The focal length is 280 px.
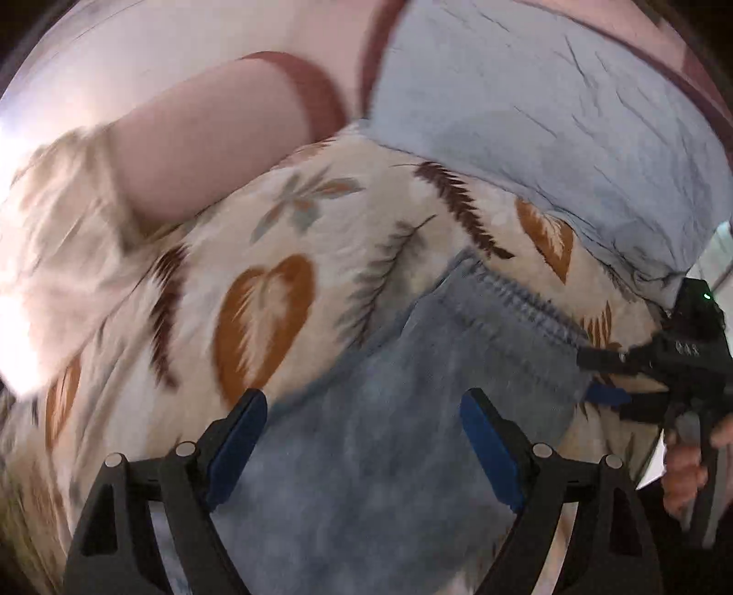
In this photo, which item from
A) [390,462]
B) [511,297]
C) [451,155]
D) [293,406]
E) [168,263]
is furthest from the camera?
[451,155]

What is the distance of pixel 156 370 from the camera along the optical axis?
229 mm

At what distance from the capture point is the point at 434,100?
12.76 inches

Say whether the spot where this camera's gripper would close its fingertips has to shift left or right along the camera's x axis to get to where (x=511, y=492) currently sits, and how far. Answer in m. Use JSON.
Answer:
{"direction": "right", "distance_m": 0.042}

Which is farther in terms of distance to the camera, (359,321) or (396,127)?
(396,127)

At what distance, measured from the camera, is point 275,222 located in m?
0.32

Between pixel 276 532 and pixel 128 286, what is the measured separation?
33.9 centimetres

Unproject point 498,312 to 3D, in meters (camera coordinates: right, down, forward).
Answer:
(0.120, -0.002, 0.228)

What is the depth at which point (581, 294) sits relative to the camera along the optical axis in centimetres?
24.8

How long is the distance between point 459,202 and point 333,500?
354mm

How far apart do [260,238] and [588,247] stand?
1.396 feet

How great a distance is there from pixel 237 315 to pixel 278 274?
0.06m

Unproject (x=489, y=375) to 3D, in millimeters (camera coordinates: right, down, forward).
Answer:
(101, 48, 204)

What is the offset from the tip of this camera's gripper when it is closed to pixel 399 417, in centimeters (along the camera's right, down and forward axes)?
(2.9, 4.2, 6.9)

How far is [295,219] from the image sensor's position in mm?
321

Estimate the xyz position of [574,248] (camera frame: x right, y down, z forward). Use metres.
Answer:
(0.272, -0.085, 0.278)

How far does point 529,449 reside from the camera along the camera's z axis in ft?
0.22

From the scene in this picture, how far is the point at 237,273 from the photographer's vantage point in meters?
0.28

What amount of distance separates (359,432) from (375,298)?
0.12 m

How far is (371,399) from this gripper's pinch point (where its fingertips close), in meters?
0.08

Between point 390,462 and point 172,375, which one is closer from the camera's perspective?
point 390,462

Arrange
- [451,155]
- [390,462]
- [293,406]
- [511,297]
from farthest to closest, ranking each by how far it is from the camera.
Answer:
[451,155] > [511,297] > [293,406] > [390,462]

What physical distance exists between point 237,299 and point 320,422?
0.492 feet

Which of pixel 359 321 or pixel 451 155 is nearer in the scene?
pixel 359 321

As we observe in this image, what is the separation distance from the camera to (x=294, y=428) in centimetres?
19.5

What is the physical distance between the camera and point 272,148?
1.295ft

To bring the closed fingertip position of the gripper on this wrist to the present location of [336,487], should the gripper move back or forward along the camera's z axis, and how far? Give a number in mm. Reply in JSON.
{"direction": "forward", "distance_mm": 41}
